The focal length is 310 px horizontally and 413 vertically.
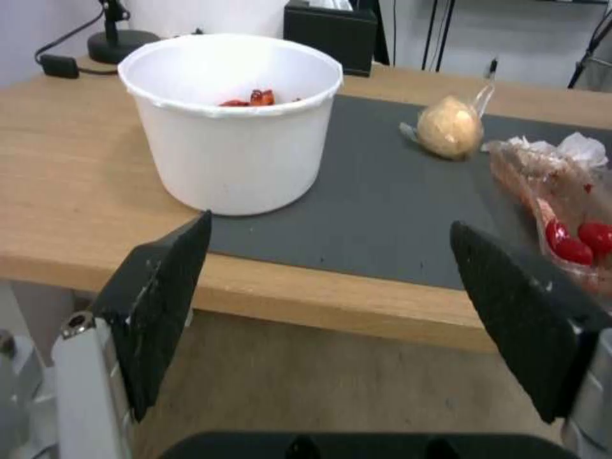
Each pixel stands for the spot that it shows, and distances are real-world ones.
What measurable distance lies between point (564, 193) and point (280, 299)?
0.367m

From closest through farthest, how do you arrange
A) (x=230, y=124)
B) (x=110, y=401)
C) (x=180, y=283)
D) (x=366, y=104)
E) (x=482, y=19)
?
(x=110, y=401), (x=180, y=283), (x=230, y=124), (x=366, y=104), (x=482, y=19)

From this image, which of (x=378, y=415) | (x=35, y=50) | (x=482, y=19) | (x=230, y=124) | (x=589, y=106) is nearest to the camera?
(x=230, y=124)

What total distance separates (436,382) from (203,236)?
1.189 meters

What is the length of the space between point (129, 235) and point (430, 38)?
9.625 feet

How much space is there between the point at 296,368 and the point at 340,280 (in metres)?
0.912

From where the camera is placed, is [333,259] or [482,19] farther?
[482,19]

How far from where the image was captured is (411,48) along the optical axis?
112.34 inches

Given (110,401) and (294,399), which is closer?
(110,401)

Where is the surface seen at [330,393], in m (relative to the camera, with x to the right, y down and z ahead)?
(0.091, 0.422, 1.061)

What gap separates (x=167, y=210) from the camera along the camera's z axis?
1.044ft

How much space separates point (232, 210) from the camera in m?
0.302

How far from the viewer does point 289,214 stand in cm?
32.2

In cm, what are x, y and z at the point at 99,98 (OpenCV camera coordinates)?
(-33.3, -16.0, 50.1)

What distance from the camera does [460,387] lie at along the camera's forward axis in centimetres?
110.5

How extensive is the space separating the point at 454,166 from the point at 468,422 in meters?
0.886

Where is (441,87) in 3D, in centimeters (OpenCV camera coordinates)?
(30.7, -23.7, 68.9)

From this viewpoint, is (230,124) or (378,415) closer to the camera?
(230,124)

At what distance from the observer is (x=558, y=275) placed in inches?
3.27

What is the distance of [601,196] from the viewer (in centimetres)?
33.4

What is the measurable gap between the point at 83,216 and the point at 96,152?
114 millimetres

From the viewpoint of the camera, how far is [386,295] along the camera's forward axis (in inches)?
10.35

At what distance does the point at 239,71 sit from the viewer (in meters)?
0.429
